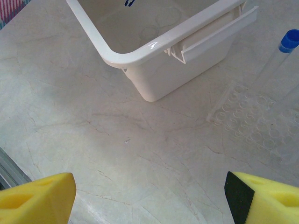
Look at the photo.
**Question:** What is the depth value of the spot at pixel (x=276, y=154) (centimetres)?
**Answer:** 28.5 cm

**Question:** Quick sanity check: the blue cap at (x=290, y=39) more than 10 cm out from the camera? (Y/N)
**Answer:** Y

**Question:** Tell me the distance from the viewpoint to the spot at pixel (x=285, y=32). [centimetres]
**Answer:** 35.8 cm

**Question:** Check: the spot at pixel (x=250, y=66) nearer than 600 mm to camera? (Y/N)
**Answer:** Y

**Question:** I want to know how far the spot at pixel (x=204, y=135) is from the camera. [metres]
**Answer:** 0.317 m

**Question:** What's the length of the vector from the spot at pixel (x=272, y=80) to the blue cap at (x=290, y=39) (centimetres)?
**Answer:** 17.8 cm

